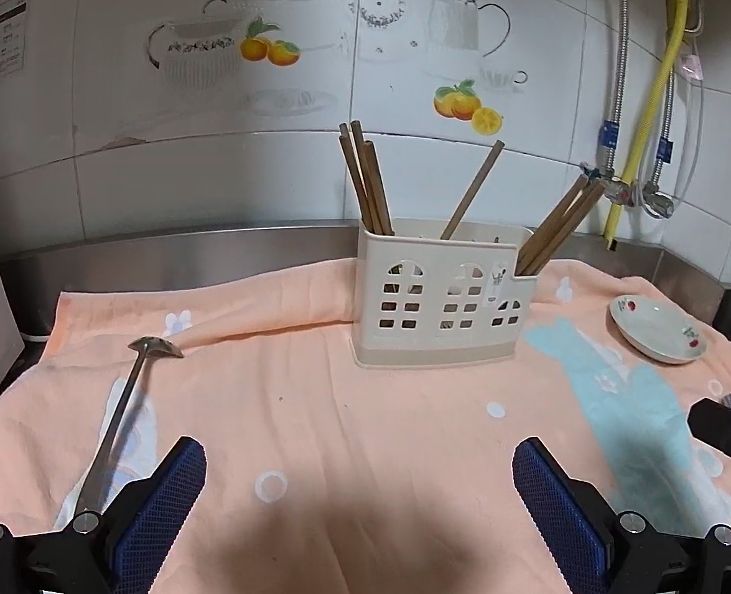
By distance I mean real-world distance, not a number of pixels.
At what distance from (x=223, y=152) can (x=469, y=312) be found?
316 millimetres

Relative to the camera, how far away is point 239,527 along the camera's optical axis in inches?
8.46

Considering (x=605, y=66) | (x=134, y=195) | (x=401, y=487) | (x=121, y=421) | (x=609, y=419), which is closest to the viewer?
(x=401, y=487)

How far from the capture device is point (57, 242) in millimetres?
366

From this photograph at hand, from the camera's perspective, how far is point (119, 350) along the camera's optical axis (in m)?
0.345

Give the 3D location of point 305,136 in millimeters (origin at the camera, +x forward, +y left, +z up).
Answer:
(402, 66, 182)

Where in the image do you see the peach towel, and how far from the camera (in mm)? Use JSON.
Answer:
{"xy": [355, 428], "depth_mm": 312}

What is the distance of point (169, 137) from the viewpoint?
14.20 inches

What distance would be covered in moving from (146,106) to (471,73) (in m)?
0.379

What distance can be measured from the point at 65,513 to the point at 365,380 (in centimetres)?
30.1

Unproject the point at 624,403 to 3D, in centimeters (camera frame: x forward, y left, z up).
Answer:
(35.8, -30.3, -11.5)

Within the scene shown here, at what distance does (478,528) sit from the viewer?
229mm

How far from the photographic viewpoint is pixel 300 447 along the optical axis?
0.287 m

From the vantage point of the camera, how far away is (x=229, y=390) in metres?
0.335

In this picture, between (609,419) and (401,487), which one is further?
(609,419)

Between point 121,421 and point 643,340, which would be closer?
point 121,421

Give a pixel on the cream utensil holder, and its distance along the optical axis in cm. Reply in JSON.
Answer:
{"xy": [442, 297], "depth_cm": 36.2}

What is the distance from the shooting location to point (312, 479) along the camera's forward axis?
260 millimetres

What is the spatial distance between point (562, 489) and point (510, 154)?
0.482 m
